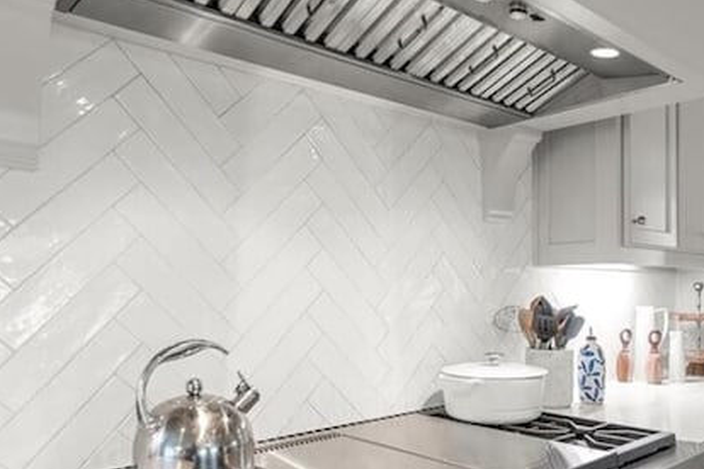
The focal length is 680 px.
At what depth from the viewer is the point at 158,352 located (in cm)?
130

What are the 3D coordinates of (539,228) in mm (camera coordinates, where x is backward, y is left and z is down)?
(-2198, -617, -20)

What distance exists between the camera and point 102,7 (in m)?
1.22

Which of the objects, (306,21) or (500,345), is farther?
(500,345)

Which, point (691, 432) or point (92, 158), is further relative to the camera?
point (691, 432)

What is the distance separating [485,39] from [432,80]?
0.55 ft

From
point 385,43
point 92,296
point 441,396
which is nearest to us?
point 92,296

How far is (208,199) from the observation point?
145 centimetres

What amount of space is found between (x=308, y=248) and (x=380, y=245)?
0.22 metres

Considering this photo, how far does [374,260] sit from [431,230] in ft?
0.74

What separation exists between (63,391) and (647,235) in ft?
5.66

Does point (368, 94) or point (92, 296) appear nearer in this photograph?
point (92, 296)

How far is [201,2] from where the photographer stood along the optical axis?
1275 mm

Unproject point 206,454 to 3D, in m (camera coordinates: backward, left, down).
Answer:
(-1.05, 0.22, 0.34)

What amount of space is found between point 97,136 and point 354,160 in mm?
618

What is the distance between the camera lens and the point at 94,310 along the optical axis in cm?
129

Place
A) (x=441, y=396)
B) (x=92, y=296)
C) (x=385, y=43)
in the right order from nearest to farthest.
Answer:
(x=92, y=296), (x=385, y=43), (x=441, y=396)

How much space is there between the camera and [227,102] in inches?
58.4

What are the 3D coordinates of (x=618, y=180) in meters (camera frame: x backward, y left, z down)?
(-2.06, -0.82, -0.17)

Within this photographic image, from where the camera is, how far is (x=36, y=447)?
1202 millimetres

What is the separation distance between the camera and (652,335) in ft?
8.00

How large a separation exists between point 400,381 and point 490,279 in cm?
46

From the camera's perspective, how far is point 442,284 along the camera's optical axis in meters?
1.91
